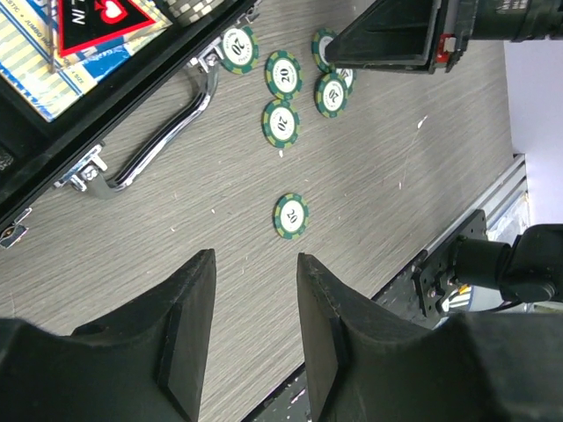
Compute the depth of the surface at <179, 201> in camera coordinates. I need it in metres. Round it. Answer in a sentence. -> The estimated depth of the surface at <179, 201> from the camera is 0.26 metres.
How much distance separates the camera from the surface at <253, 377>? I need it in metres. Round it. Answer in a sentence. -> The surface at <253, 377> has a depth from the camera of 0.32 metres.
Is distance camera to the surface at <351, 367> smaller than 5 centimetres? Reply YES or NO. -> NO
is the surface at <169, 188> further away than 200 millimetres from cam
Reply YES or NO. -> YES
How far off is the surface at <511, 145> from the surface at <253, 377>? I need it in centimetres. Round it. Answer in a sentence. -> The actual distance between the surface at <253, 377> and the surface at <511, 145> is close to 61 centimetres.
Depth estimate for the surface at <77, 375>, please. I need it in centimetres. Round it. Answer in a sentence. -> Relative to the camera, the surface at <77, 375> sits at a depth of 4 centimetres.
